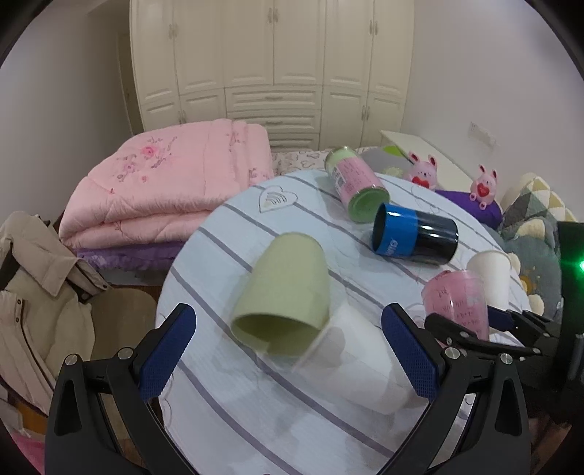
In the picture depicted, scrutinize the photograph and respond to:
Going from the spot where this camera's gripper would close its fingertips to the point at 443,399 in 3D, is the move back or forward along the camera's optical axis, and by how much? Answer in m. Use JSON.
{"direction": "back", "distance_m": 0.089}

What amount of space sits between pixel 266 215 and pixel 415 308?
0.233 metres

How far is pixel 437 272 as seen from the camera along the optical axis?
25.1cm

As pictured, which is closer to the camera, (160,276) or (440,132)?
(160,276)

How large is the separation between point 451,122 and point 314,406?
5.651 feet

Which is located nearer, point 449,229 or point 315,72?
point 449,229

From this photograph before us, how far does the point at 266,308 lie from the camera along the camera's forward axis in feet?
0.470

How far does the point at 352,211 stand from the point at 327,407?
0.242 meters

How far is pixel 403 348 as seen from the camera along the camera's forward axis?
8.1 cm

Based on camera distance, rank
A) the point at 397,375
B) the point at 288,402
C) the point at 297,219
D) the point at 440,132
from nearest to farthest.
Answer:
the point at 397,375, the point at 288,402, the point at 297,219, the point at 440,132

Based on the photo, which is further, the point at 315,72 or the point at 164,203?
the point at 315,72

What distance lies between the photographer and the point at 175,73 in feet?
4.149

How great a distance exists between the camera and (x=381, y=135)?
1.442 m

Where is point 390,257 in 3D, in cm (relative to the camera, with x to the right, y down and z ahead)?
(13.4, 2.2, 27.1)

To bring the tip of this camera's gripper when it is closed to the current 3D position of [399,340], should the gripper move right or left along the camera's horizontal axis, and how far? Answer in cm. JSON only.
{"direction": "right", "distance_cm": 5.1}

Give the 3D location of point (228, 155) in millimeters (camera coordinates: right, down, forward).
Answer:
(-250, -360, 892)

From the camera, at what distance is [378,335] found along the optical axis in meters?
0.144

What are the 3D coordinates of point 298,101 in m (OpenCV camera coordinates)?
(0.092, -1.124, 1.576)

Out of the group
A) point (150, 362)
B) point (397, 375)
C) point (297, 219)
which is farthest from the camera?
point (297, 219)

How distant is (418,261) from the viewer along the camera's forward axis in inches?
10.37

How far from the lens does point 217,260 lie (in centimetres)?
26.3

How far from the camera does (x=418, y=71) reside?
122.7cm

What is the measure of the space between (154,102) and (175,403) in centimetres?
209.4

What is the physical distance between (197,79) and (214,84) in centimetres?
15.1

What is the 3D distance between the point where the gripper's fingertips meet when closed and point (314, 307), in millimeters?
31

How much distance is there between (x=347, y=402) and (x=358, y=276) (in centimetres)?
14.3

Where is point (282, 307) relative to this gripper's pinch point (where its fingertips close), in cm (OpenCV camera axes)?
(-0.3, 1.0, 1.5)
